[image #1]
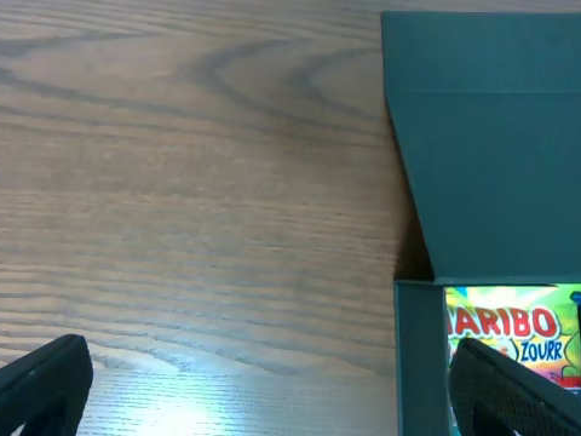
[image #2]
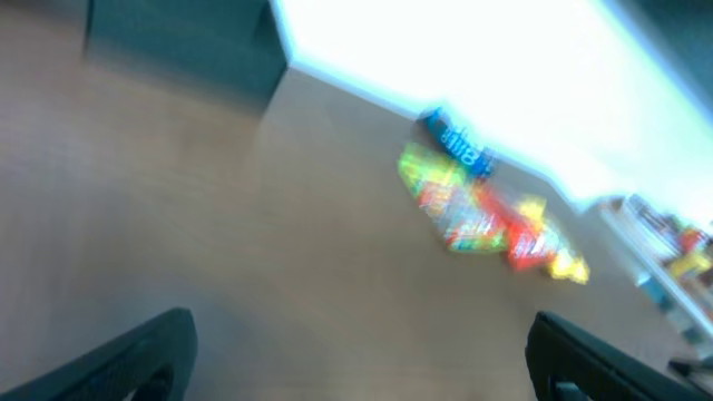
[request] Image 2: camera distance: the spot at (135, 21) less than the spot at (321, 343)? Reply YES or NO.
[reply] NO
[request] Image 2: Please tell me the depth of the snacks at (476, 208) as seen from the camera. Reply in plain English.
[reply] 54.7 centimeters.
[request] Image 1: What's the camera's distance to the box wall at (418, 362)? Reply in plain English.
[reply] Roughly 29.7 centimeters.
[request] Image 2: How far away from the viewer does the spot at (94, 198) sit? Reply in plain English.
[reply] Somewhere near 24.8 centimeters.
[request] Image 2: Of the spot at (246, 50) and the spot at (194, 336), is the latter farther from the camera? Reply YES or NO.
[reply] NO
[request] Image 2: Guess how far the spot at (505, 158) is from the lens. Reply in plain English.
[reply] It's roughly 91.6 centimeters from the lens.
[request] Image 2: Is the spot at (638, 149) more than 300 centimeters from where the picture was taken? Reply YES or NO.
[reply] NO
